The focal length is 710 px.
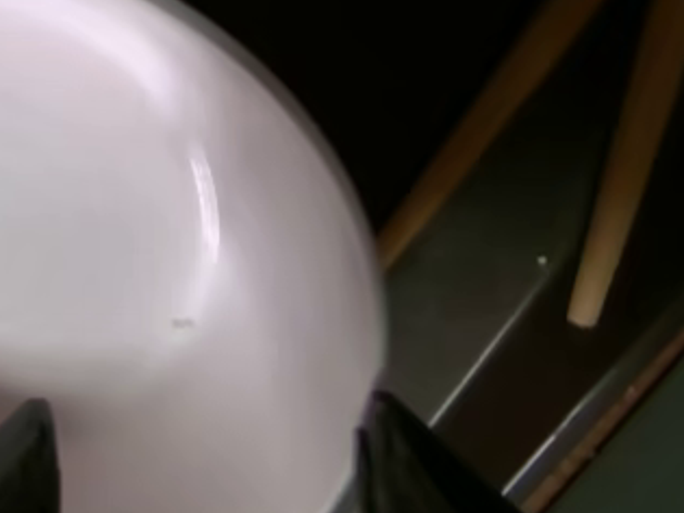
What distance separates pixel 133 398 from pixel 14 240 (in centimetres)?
3.6

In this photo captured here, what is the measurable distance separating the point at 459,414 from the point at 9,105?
0.103 metres

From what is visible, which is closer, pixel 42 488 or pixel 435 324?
pixel 42 488

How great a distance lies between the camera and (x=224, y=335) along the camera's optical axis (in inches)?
4.69

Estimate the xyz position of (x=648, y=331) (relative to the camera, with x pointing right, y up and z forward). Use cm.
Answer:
(5.3, -1.3, 14.1)

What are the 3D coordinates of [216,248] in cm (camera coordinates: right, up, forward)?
(-2.1, 0.1, 11.5)

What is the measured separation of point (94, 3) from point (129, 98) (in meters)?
0.015

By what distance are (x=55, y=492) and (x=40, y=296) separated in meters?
0.037

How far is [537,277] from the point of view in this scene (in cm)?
13.7

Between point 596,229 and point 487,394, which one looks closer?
point 596,229

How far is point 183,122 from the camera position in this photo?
0.105 meters

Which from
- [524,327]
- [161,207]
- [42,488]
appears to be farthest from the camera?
[524,327]

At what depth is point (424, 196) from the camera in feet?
0.421

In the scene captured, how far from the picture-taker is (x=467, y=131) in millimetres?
123

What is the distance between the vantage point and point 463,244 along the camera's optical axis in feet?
0.439

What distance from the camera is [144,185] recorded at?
0.363 ft

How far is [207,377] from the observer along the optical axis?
0.122 meters

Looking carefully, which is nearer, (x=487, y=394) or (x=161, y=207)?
(x=161, y=207)

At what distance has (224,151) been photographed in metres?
0.107

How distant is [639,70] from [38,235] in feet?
0.320

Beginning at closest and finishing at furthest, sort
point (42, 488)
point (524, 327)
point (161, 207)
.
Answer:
point (42, 488) → point (161, 207) → point (524, 327)

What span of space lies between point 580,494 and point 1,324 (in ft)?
0.392

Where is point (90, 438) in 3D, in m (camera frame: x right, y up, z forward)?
(-0.047, -0.034, 0.129)
